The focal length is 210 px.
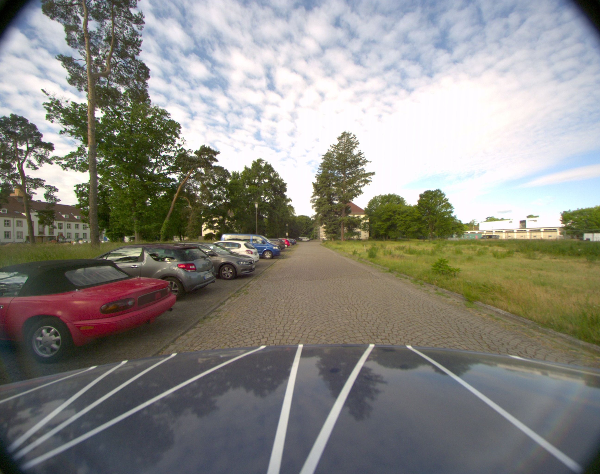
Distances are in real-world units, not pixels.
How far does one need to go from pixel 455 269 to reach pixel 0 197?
196ft

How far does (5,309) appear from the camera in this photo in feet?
8.82

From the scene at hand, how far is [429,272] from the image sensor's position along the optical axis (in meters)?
8.34

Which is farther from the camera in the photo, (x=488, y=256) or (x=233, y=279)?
(x=488, y=256)

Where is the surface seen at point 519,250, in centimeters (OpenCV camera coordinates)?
(1681, 86, 1625)

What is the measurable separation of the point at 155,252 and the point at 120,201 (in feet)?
140

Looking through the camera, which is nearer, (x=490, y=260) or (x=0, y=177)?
(x=490, y=260)

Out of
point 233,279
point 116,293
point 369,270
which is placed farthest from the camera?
point 369,270

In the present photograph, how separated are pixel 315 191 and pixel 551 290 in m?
53.6

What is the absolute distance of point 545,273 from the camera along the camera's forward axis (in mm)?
9113

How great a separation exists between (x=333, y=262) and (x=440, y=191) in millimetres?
42449

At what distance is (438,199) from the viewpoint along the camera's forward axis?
140 ft

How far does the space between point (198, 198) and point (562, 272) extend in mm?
46115

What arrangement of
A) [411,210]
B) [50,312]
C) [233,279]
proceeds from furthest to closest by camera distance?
1. [411,210]
2. [233,279]
3. [50,312]

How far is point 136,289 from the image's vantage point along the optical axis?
382cm

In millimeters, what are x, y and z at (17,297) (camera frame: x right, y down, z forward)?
(-3736, 766, 2775)

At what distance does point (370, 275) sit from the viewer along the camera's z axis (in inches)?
378

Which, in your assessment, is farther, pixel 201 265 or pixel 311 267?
pixel 311 267

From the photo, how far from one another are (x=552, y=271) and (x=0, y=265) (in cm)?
2342

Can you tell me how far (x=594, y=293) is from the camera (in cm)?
600

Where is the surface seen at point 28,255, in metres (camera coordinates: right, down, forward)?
(-12.36, 0.74, 9.54)

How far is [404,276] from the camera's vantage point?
8734 mm

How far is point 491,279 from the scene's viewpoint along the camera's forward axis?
8.07 meters
